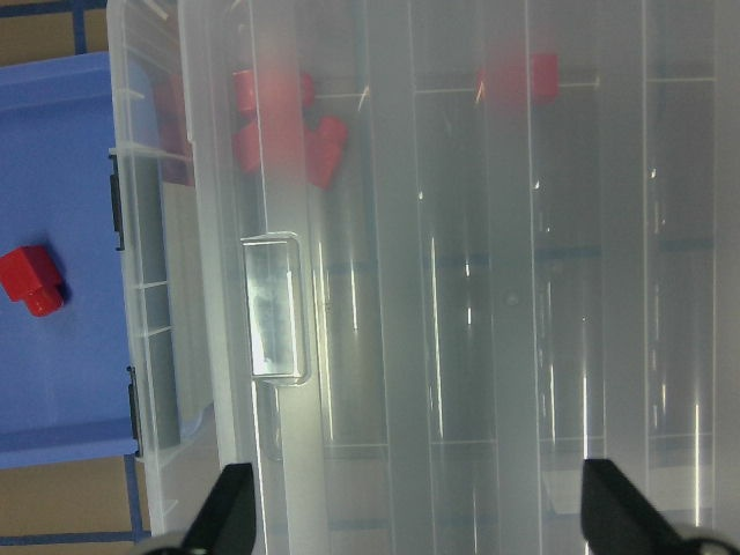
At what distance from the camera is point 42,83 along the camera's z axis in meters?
0.433

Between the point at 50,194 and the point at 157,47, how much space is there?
8.79 inches

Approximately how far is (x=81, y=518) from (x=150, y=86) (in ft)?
1.328

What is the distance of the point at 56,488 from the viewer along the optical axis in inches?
19.25

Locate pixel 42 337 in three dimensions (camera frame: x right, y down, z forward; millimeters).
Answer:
(-294, 51, 475)

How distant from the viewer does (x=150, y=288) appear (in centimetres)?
30.4

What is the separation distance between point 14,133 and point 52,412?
0.247m

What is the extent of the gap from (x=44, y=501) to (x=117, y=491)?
0.229 ft

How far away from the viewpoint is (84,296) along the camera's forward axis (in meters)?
0.470

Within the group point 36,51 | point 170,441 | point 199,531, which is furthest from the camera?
point 36,51

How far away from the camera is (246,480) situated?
137 millimetres

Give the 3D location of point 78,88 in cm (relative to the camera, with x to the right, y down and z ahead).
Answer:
(-24.4, -15.8, 44.3)

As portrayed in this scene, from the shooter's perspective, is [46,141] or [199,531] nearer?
[199,531]

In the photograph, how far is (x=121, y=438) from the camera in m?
0.458

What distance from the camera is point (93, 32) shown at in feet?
1.469

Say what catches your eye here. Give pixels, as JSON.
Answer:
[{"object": "lid", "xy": [278, 128]}]

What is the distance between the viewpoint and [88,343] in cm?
47.4

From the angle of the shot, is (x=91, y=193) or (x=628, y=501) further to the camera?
(x=91, y=193)
